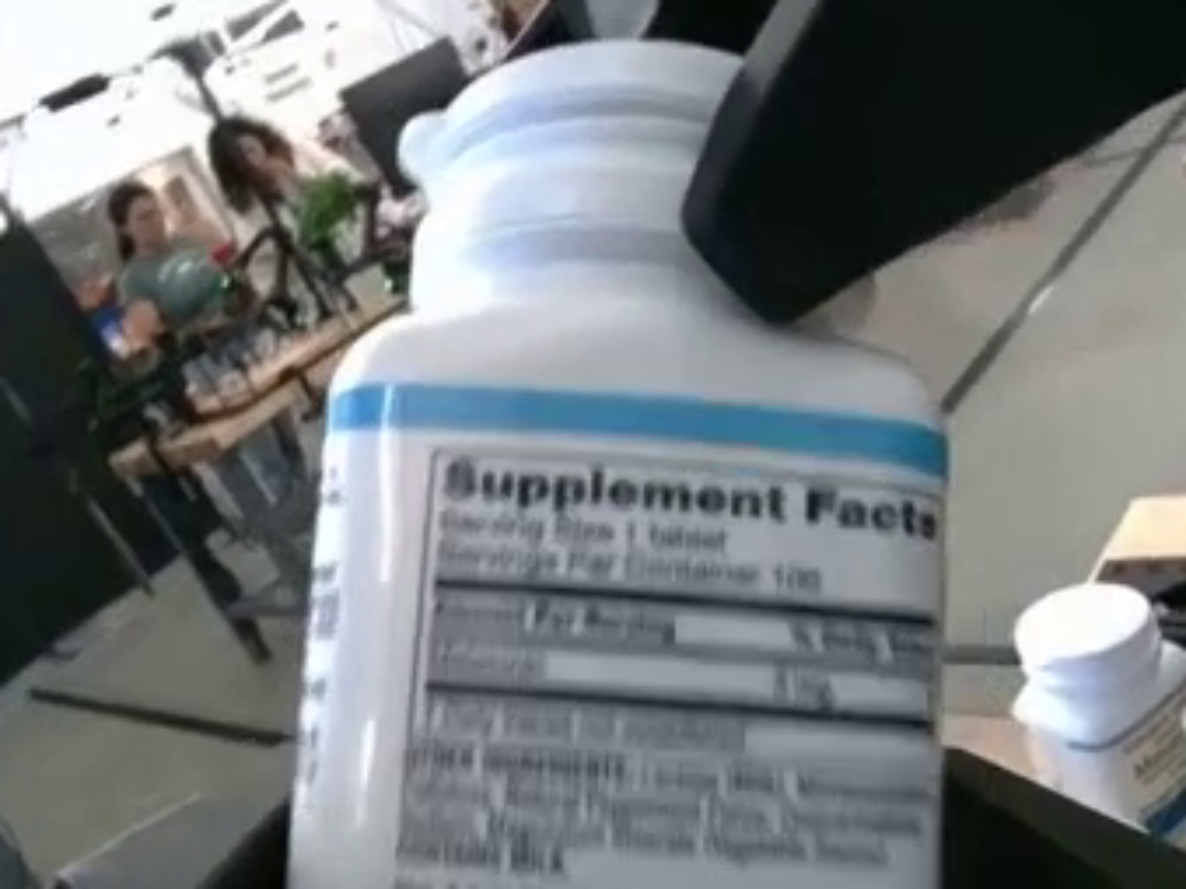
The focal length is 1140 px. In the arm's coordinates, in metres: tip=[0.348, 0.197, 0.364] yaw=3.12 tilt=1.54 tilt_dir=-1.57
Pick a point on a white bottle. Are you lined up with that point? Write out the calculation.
White bottle: at (617, 869)
Where the gripper would land, going straight down: (647, 801)
Gap right in the image ~ 0.002 m
Gap up in the image ~ -0.028 m
Image right, in the arm's axes = (cos(yaw), sin(yaw)) = (cos(3.12), sin(3.12)) = (-1.000, 0.022)
Image up, in the arm's axes = (-sin(yaw), cos(yaw)) = (-0.022, -1.000)
Move = gap right * image right + gap up * image up = 0.002 * (-1.000, 0.022) + (-0.028) * (-0.022, -1.000) = (-0.001, 0.028) m
New position = tip + move = (0.348, 0.197) + (-0.001, 0.028) = (0.347, 0.225) m
Distance to move = sqrt((-0.001)**2 + 0.028**2) = 0.028 m
Lined up (within 0.02 m)? 0.028 >= 0.02, so no
